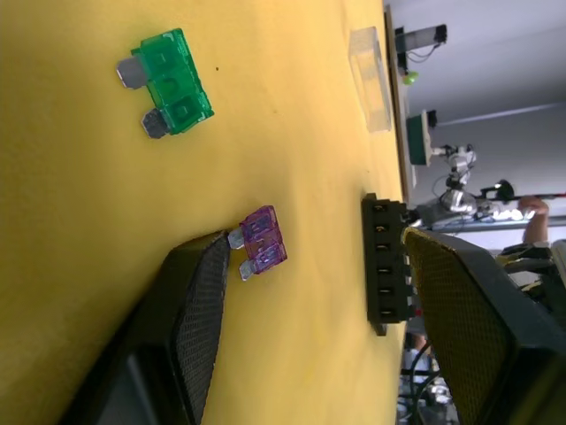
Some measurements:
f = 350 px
pixel (267, 45) depth from viewpoint: 12.5cm
the green fuse at (168, 93) depth value: 7.2cm
estimated depth of the purple fuse at (260, 241): 9.8cm
pixel (250, 101)-pixel (334, 65) closer to camera: pixel (250, 101)
pixel (346, 92) depth estimate: 24.3cm
est. distance the green fuse at (168, 93) to the purple fuse at (260, 241): 4.5cm
